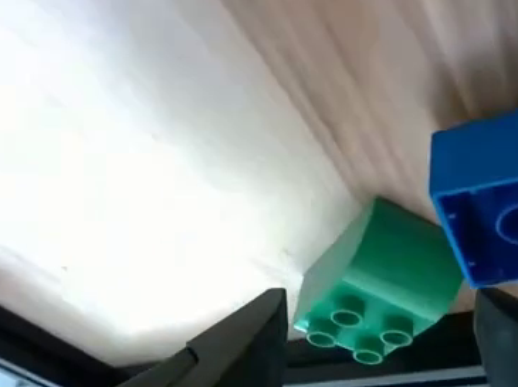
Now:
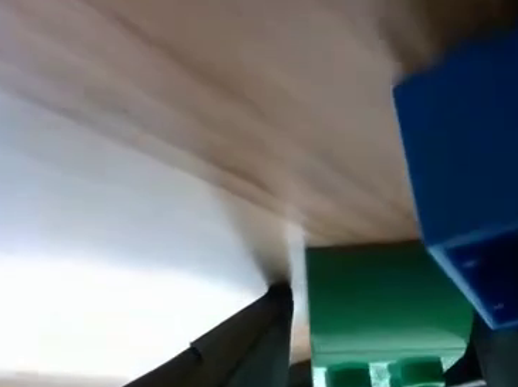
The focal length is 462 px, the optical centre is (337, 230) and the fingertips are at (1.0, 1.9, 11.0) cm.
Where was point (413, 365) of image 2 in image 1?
[393, 316]
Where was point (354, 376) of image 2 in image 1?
[351, 303]
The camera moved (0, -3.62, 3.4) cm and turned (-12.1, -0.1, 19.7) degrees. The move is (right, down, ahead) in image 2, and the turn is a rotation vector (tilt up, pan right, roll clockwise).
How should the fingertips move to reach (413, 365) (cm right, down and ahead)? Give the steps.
Same point in image 1: (393, 316)
Lens distortion: small
With the camera's turn undone = (393, 316) rotated by (12.1, 0.1, -19.7) degrees = (402, 196)
Shift in y = 196 - 365 = -169 px
Pixels from centre = 196 - 230 = -34 px
Depth = (focal length × move down - pixels from centre × move ahead) / shift = (462 × (-3.62) - (-34) × 3.4) / (-169) = (-1672.44 - (-115.6)) / (-169) = -1556.84 / (-169) = 9.2 cm
Right of the camera = (x - centre x) × depth / focal length = (413 - 337) × 9.2 / 462 = 1.5 cm
Down from the camera = (y - centre y) × depth / focal length = (365 - 230) × 9.2 / 462 = 2.7 cm
From the fingertips = (right, down, depth) - fingertips = (1.5, 2.7, 9.2) - (1.0, 1.9, 11.0) = (0.5, 0.8, -1.8) cm
Would closing now pinch that exact spot? yes
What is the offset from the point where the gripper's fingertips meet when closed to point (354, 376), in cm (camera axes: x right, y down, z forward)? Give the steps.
Same point in image 1: (351, 303)
Lens distortion: small
With the camera's turn undone = (351, 303) rotated by (12.1, 0.1, -19.7) degrees = (359, 198)
Shift in y = 198 - 376 = -178 px
Pixels from centre = 198 - 230 = -32 px
Depth = (focal length × move down - pixels from centre × move ahead) / shift = (462 × (-3.62) - (-32) × 3.4) / (-178) = (-1672.44 - (-108.8)) / (-178) = -1563.64 / (-178) = 8.8 cm
Right of the camera = (x - centre x) × depth / focal length = (354 - 337) × 8.8 / 462 = 0.3 cm
Down from the camera = (y - centre y) × depth / focal length = (376 - 230) × 8.8 / 462 = 2.8 cm
From the fingertips = (right, down, depth) - fingertips = (0.3, 2.8, 8.8) - (1.0, 1.9, 11.0) = (-0.7, 0.9, -2.2) cm
Would closing now pinch that exact spot? yes
